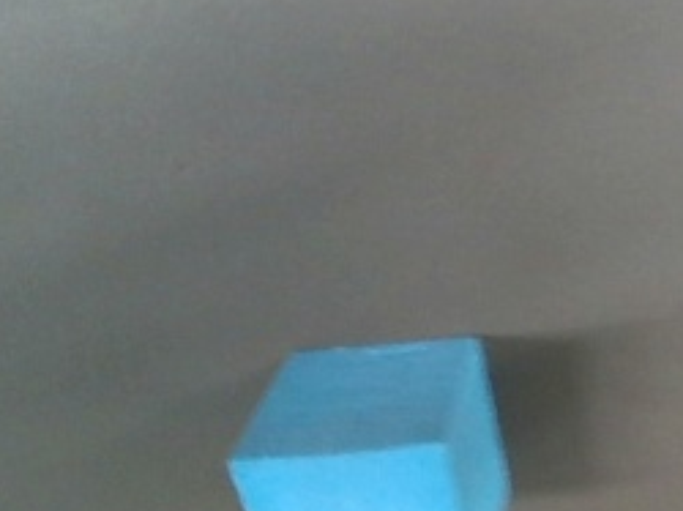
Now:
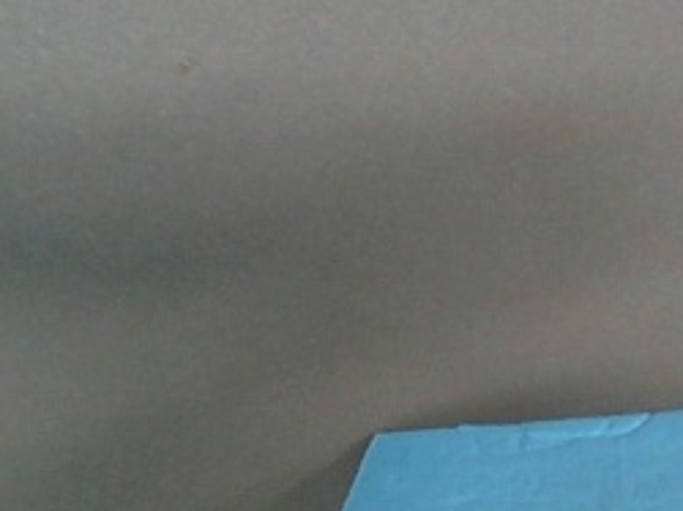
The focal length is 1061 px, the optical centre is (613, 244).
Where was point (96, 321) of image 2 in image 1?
[139, 287]
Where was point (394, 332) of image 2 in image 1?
[294, 290]
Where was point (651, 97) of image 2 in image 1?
[415, 169]
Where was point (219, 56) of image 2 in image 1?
[191, 153]
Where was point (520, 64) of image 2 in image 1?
[345, 154]
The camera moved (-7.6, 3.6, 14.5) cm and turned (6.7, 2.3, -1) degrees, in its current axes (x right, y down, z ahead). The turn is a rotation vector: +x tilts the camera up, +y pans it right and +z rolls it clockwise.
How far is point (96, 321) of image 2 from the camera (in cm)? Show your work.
In image 1: (139, 287)
Lens distortion: small
Without the rotation = (139, 287) rotated by (-6.7, -2.3, 1) degrees = (79, 406)
Parallax in y = 406 - 321 = 85 px
Pixels from centre = 406 - 244 = 162 px
Depth = (focal length * move down - pixels from centre * move ahead) / parallax = (1061 * 3.6 - 162 * 14.5) / 85 = (3819.6 - 2349) / 85 = 1470.6 / 85 = 17.3 cm
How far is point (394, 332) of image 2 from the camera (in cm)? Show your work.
In image 1: (294, 290)
Lens distortion: small
Without the rotation = (294, 290) rotated by (-6.7, -2.3, 1) degrees = (241, 411)
Parallax in x = 241 - 394 = -153 px
Pixels from centre = 241 - 613 = -372 px
Depth = (focal length * move right - pixels from centre * move ahead) / parallax = (1061 * (-7.6) - (-372) * 14.5) / (-153) = (-8063.6 - (-5394)) / (-153) = -2669.6 / (-153) = 17.4 cm
